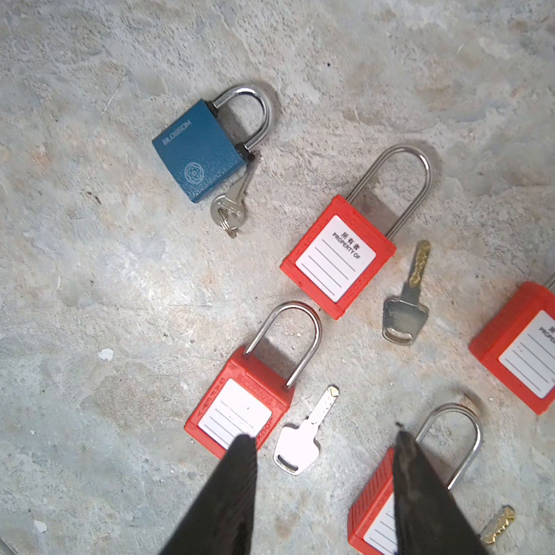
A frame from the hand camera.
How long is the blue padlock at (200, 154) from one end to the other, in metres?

0.064 m

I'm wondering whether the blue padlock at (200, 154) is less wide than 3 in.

yes

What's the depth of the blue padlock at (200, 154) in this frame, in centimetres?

19.3 cm

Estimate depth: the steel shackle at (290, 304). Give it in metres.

0.197 m

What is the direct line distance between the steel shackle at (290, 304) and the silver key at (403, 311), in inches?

2.4 in

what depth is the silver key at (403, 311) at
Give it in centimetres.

20.2 cm

